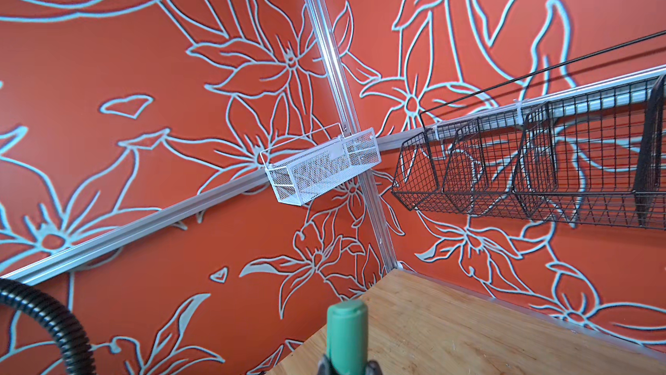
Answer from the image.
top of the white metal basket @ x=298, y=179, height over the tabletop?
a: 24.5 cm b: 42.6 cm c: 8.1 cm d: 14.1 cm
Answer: b
